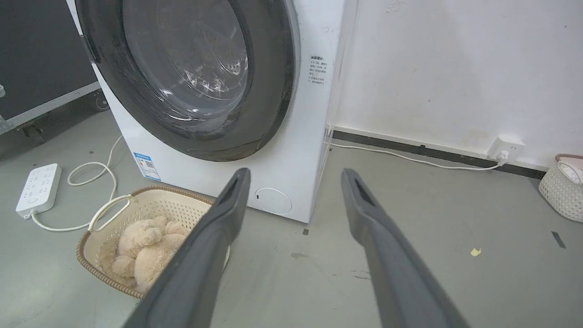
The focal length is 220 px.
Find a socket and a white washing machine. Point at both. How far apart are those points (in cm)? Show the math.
Socket: pixel (507, 144), depth: about 81.5 cm
White washing machine: pixel (217, 69), depth: about 49.4 cm
Offset in the image plane: about 99.3 cm
Depth offset = 81.5 - 49.4 = 32.1 cm
Total distance = sqrt(offset in the image plane^2 + depth offset^2) = sqrt(99.3^2 + 32.1^2) = 104.4 cm
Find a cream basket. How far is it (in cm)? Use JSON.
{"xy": [171, 202], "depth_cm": 60.6}
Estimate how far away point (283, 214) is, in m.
0.669
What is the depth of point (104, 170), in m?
0.843
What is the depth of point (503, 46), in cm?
68.5
